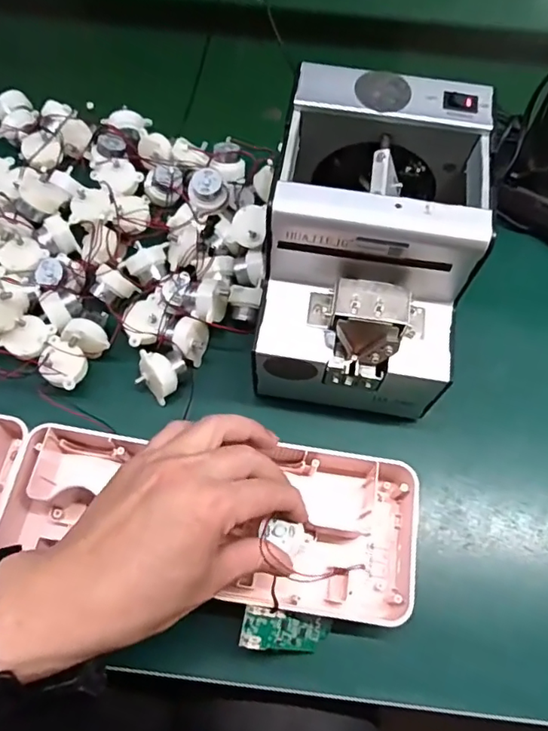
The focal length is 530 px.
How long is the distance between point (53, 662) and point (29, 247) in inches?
12.08

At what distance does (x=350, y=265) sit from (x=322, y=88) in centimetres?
10.8

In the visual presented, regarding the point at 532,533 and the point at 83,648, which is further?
the point at 532,533

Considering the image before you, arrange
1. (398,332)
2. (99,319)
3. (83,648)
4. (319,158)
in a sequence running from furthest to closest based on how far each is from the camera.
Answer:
(99,319) > (319,158) > (398,332) > (83,648)

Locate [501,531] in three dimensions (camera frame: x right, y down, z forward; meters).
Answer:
(0.158, 0.115, 0.368)

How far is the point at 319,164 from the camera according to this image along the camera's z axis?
366 millimetres

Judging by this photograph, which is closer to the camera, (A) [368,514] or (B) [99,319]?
(A) [368,514]

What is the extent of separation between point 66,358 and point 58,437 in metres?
0.058

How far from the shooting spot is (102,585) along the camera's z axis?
239 mm

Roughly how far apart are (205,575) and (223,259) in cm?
24.2

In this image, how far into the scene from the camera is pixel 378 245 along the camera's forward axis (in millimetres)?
304

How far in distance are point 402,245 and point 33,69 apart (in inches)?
36.64

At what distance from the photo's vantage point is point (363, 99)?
0.325 metres

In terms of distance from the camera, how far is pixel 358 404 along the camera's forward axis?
1.233 feet

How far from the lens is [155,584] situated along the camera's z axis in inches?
9.64

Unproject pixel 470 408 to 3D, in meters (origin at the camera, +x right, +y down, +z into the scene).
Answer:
(0.145, 0.032, 0.392)

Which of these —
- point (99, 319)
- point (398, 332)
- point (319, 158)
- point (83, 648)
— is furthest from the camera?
point (99, 319)

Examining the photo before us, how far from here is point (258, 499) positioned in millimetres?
277

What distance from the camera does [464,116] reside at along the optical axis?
0.323 m

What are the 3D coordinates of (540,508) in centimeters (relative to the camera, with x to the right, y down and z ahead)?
(18.6, 10.0, 37.2)

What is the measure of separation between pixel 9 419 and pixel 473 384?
1.075 feet

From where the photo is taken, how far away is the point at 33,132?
47.1 centimetres
